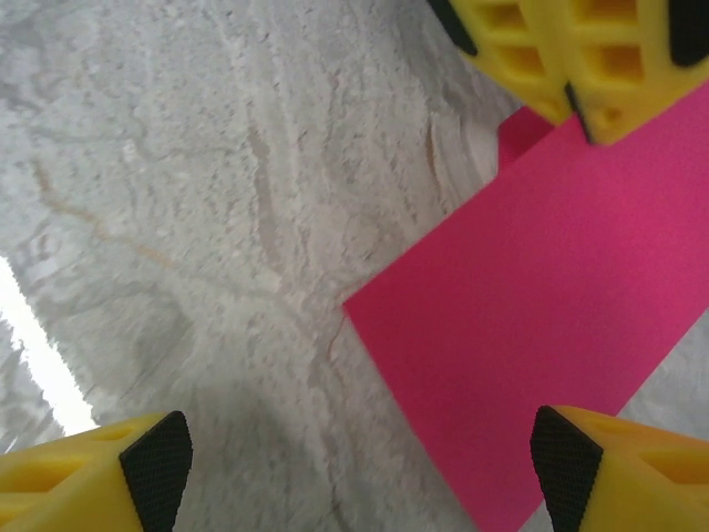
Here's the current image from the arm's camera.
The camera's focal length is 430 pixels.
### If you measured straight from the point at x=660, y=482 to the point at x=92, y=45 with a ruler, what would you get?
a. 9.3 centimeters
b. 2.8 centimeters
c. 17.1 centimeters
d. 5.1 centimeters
c

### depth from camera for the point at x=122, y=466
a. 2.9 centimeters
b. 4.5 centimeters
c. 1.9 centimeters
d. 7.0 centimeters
d

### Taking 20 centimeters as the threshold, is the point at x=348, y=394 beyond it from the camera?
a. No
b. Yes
a

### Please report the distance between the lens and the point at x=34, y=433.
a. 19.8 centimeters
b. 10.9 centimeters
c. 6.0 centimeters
b

